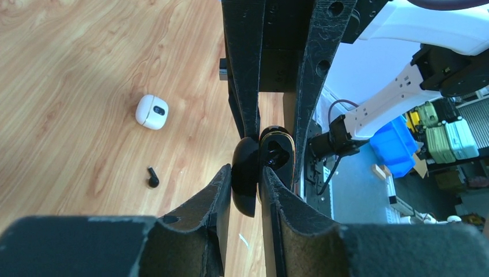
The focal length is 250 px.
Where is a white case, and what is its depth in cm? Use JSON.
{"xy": [464, 149], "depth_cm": 321.8}
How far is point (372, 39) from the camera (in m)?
0.736
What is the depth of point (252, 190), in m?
0.144
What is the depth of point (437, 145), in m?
3.406
